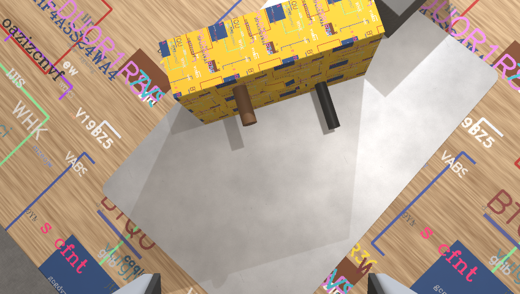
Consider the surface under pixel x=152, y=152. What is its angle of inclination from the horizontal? 0°
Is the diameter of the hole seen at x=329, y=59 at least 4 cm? no
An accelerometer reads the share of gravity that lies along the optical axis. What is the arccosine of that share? 9°
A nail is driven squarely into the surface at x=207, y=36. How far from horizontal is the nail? 90°
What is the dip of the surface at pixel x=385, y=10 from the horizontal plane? 90°
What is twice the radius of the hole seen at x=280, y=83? 4 cm
